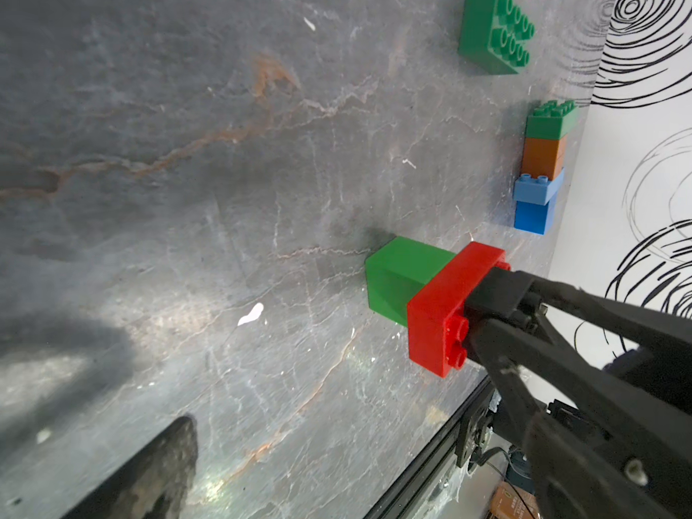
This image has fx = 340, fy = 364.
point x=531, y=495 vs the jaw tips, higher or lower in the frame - lower
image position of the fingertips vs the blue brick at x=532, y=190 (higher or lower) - lower
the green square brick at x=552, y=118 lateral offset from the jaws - right 18.6 cm
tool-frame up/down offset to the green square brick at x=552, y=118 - up 3.7 cm
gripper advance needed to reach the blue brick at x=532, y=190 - 26.4 cm
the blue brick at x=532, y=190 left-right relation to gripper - right
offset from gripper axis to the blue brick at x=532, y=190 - right 17.6 cm and down 2.7 cm
